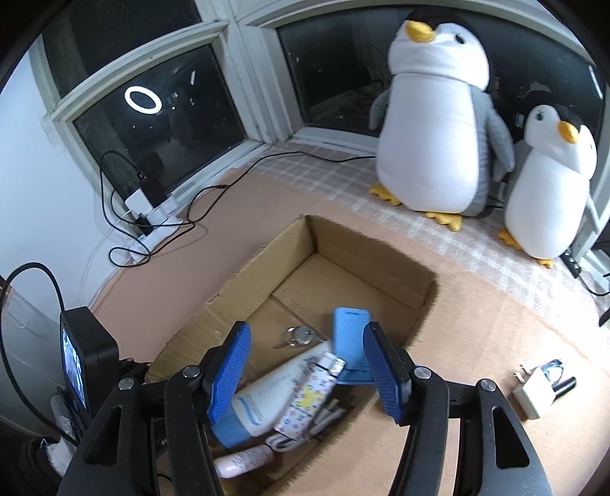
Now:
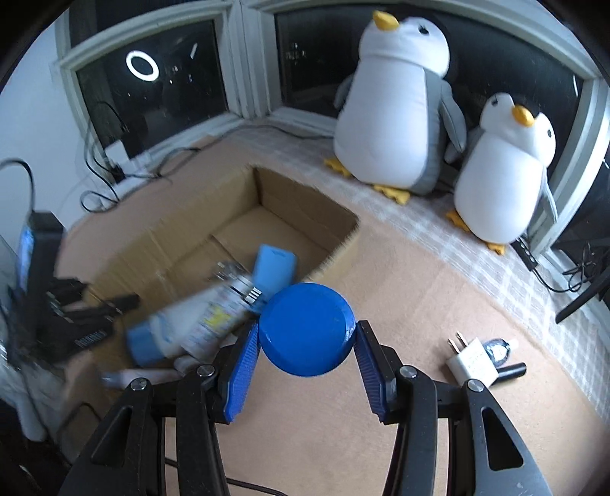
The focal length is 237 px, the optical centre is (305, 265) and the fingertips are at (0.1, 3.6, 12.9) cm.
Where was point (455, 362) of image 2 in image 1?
[520, 391]
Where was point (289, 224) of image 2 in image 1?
[354, 273]
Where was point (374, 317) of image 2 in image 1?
[451, 362]
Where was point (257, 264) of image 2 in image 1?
[335, 330]
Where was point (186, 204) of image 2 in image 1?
[241, 270]
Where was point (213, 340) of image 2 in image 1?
[306, 419]
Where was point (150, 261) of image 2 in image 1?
[212, 335]
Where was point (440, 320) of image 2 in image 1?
[507, 353]
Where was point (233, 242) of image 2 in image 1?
[297, 301]
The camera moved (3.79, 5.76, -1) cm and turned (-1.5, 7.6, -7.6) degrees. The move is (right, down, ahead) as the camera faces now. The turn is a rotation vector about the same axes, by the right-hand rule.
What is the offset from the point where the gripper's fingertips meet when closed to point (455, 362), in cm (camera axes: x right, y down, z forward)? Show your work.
In image 1: (520, 391)
Lens distortion: too large to triangulate
Depth ≈ 16.7 cm
Right of the camera ≈ 13.4 cm
Down from the camera ≈ 8.7 cm
From the fingertips = (right, down, depth) - fingertips = (13.4, 8.7, 16.7) - (0.1, 3.6, 12.9) = (13.3, 5.1, 3.8) cm
Is that point where the fingertips would close? no
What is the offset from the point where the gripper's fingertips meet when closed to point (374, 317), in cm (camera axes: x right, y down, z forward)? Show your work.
In image 1: (451, 362)
Lens distortion: too large to triangulate
Depth ≈ 21.7 cm
Right of the camera ≈ 6.7 cm
Down from the camera ≈ 5.0 cm
From the fingertips = (right, down, depth) - fingertips = (6.7, 5.0, 21.7) - (0.1, 3.6, 12.9) = (6.6, 1.4, 8.8) cm
Is that point where the fingertips would close? no
